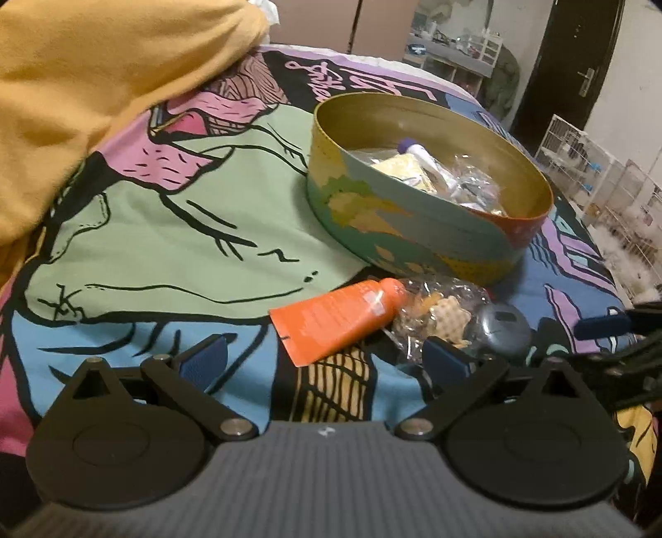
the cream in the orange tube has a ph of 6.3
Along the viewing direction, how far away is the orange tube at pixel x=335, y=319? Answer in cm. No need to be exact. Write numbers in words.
twenty centimetres
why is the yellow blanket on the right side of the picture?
the yellow blanket is actually on the left side, at the top.
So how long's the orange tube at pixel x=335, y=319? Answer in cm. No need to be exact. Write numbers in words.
nine centimetres
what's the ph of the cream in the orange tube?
ph 6.3
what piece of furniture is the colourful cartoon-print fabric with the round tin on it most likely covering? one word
bed
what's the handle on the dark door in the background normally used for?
opening the door
